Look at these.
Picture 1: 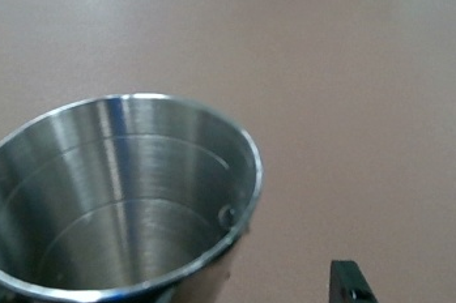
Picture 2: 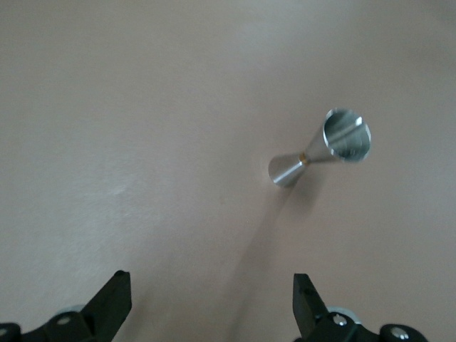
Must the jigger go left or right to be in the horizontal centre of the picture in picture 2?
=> left
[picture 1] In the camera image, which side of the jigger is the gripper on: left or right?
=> right
